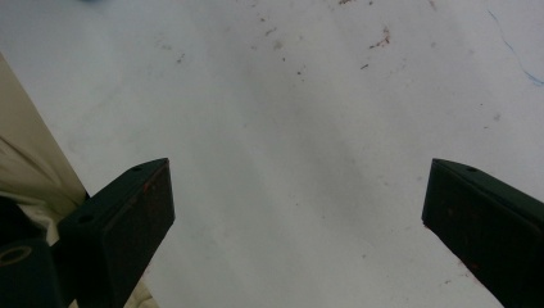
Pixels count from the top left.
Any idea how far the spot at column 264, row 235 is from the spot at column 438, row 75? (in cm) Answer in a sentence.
Taking depth into account, the spot at column 264, row 235 and the spot at column 438, row 75 are 17.1 centimetres apart.
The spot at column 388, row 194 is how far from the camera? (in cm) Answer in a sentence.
From where the picture was taken, the spot at column 388, row 194 is about 20.3 centimetres away.
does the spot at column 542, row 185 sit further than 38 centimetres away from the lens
No.
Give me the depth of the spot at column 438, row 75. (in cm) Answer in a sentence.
Measured from the camera, the spot at column 438, row 75 is 18.7 centimetres away.
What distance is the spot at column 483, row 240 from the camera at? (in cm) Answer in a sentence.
The depth of the spot at column 483, row 240 is 7.1 centimetres.
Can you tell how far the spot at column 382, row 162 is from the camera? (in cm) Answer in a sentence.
In camera coordinates, the spot at column 382, row 162 has a depth of 20.1 centimetres.
